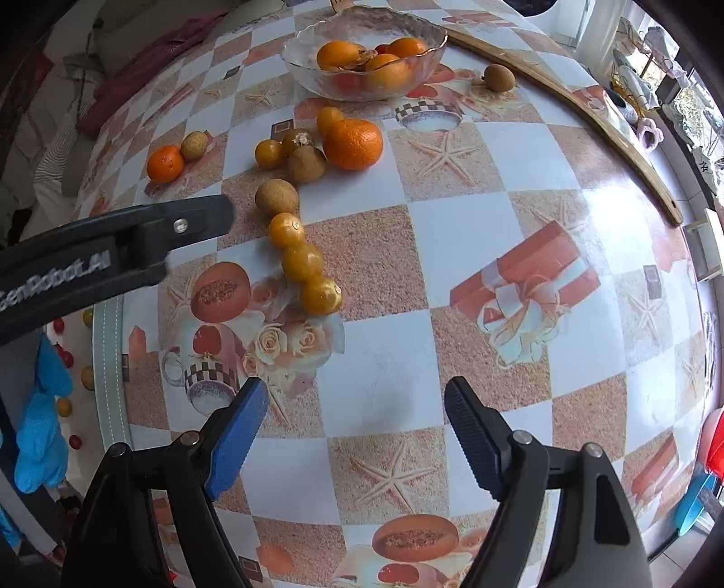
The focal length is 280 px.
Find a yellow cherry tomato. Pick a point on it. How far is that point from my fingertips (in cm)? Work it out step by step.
Where the fingertips would meet: pixel (357, 385), depth ≈ 12.9 cm
Yellow cherry tomato: pixel (302, 260), depth ≈ 14.3 cm
Forward = object depth − fingertip depth = 14.3 − 12.9 = 1.4 cm
Right of the fingertips ≈ -2.9 cm
Down from the fingertips ≈ -6.2 cm
Total distance = √(forward² + right² + down²) = √(1.4² + (-2.9)² + (-6.2)²) = 7.0 cm
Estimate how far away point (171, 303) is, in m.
0.181
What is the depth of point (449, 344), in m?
0.141
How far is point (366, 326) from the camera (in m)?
0.151
